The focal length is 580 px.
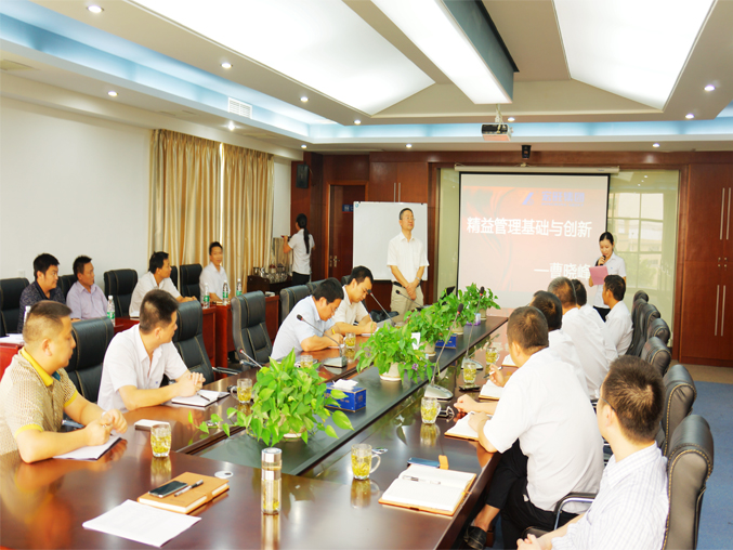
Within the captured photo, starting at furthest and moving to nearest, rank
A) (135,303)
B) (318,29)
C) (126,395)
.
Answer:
(135,303) → (318,29) → (126,395)

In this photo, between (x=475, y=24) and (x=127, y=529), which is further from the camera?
(x=475, y=24)

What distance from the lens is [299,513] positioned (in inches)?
64.3

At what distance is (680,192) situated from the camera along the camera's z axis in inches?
312

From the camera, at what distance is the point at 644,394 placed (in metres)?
1.62

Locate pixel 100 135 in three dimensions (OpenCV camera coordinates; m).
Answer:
(-2.81, -1.47, 6.10)

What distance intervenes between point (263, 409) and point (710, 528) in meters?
2.90

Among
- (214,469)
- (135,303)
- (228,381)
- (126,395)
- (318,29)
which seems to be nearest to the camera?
(214,469)

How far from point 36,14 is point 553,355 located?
434cm

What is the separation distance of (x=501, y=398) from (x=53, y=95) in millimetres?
4990

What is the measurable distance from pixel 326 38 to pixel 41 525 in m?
4.03

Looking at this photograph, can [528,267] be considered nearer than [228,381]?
No

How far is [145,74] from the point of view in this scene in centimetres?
564

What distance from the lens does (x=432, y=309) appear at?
12.0ft

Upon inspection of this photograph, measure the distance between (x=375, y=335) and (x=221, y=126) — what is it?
4.78m

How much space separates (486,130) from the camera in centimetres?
531

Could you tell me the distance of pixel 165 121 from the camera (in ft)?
21.7

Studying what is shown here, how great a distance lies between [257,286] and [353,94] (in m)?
3.41

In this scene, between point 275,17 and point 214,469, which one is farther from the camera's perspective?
point 275,17

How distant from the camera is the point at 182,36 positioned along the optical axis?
384 centimetres

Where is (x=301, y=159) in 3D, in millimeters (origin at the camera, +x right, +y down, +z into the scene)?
(-1056, -1876, 9415)

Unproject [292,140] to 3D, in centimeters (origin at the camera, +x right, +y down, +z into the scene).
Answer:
(-101, -185, 796)

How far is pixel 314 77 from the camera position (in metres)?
5.32
